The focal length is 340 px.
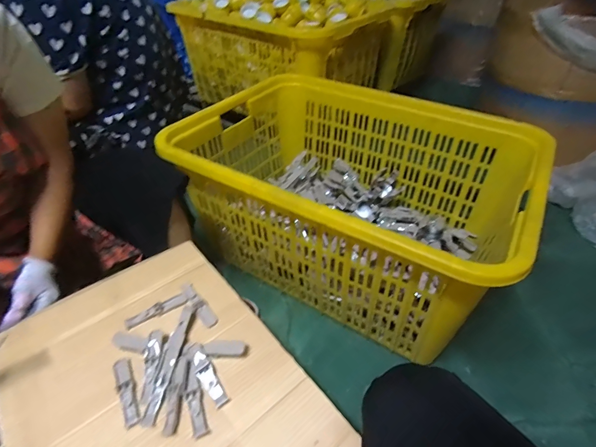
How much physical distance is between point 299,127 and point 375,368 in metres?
0.83

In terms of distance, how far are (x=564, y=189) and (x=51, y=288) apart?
1498mm

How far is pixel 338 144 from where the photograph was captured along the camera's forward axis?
118.3 centimetres

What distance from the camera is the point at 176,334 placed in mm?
520

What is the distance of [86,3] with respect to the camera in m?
0.82

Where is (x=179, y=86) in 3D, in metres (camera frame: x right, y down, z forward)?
(-0.397, -0.460, 1.160)

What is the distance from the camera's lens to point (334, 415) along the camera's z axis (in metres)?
0.45

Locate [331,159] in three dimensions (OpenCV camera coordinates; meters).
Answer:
(0.121, -0.228, 1.221)

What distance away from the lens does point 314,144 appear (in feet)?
4.04

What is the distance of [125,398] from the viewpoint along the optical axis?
46.5 centimetres

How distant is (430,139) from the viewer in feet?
3.27

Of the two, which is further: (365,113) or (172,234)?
(365,113)

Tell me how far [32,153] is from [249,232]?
0.44m

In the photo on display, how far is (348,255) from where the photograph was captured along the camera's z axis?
26.80 inches

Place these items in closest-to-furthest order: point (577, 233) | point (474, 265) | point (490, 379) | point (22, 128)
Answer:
point (474, 265), point (22, 128), point (490, 379), point (577, 233)

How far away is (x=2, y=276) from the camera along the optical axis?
0.68 m

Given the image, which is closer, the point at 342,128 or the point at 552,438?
the point at 552,438

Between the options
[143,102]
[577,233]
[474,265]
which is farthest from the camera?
[577,233]

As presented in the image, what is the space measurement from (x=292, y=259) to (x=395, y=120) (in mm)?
551

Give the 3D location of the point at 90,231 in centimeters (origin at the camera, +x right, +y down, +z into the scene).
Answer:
(-44.4, 1.7, 74.2)

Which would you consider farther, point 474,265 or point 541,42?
point 541,42

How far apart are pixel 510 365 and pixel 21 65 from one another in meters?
1.12

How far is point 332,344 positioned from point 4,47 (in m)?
0.83
